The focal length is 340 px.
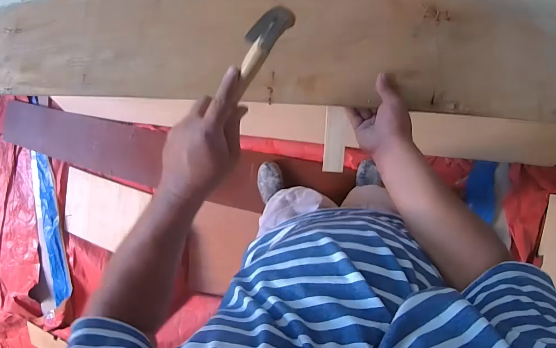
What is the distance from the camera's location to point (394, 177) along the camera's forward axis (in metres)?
0.444

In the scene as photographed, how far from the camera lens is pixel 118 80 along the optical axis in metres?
0.549

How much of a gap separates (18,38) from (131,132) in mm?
867

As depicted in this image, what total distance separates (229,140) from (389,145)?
220 millimetres

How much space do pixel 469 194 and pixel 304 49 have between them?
1.175 meters

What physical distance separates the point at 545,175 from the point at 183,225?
1641 mm

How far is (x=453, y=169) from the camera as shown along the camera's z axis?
1.285 m

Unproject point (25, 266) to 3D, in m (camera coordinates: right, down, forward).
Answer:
(-1.510, 0.644, 1.631)

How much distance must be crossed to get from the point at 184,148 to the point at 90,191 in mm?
1377

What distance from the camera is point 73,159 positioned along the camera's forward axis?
149.5 centimetres

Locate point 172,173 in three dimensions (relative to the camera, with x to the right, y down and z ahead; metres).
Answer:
(-0.122, 0.001, 0.387)

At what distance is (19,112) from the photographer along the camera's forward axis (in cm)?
146.4

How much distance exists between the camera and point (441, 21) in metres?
0.498

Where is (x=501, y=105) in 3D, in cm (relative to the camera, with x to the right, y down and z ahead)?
(38.8, -9.9, 48.6)

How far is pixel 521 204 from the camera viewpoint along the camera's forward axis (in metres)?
1.261

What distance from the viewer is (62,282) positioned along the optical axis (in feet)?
5.177

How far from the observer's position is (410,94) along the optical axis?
0.504 meters
